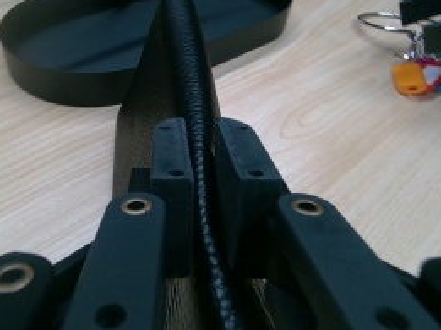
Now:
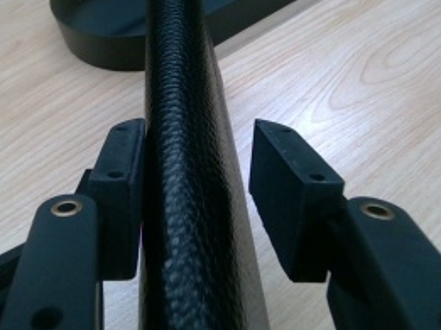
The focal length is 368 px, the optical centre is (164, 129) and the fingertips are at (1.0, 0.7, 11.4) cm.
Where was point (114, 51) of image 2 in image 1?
[60, 85]
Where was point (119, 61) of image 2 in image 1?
[64, 95]
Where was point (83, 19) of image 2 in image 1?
[30, 52]
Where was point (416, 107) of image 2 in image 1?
[323, 161]
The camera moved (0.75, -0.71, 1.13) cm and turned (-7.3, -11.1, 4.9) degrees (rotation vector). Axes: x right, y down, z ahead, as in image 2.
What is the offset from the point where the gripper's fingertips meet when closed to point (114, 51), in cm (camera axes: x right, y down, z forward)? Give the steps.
Match in image 1: (60, 85)
Lens distortion: small
With the camera's turn undone = (60, 85) rotated by (7.3, 11.1, -4.9) degrees = (127, 45)
Disparity in x = 127 - 114 = 13 px
Pixels from centre = 127 - 164 = -37 px
Depth = (focal length * move right - pixels from centre * move ahead) / disparity = (368 * 0.75 - (-37) * 1.13) / 13 = (276 - (-41.81)) / 13 = 317.81 / 13 = 24.4 cm
Right of the camera = (x - centre x) * depth / focal length = (114 - 164) * 24.4 / 368 = -3.3 cm
Down from the camera = (y - centre y) * depth / focal length = (51 - 129) * 24.4 / 368 = -5.2 cm
From the fingertips = (right, down, depth) - fingertips = (-3.3, -5.2, 24.4) - (1.0, 0.7, 11.4) = (-4.3, -5.9, 13.0) cm
Between the fingers? no
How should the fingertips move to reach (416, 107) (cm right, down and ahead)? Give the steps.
Match in image 1: (323, 161)
Lens distortion: small
With the camera's turn undone = (323, 161) rotated by (7.3, 11.1, -4.9) degrees = (417, 96)
Disparity in y = 96 - 107 = -11 px
Pixels from centre = 96 - 129 = -33 px
Depth = (focal length * move down - pixels from centre * move ahead) / disparity = (368 * (-0.71) - (-33) * 1.13) / (-11) = (-261.28 - (-37.29)) / (-11) = -223.99 / (-11) = 20.4 cm
Right of the camera = (x - centre x) * depth / focal length = (416 - 164) * 20.4 / 368 = 14.0 cm
Down from the camera = (y - centre y) * depth / focal length = (107 - 129) * 20.4 / 368 = -1.2 cm
From the fingertips = (right, down, depth) - fingertips = (14.0, -1.2, 20.4) - (1.0, 0.7, 11.4) = (13.0, -1.9, 9.0) cm
Between the fingers? no
